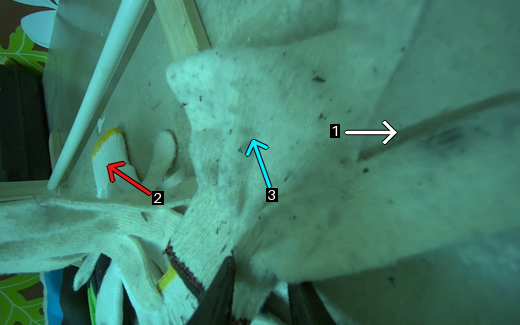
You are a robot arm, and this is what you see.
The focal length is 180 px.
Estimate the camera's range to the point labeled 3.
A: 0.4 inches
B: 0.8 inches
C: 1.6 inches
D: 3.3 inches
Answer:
D
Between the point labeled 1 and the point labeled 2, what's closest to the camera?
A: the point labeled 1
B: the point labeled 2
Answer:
A
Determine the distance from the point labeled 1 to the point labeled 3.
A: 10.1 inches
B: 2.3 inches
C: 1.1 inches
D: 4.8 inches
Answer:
B
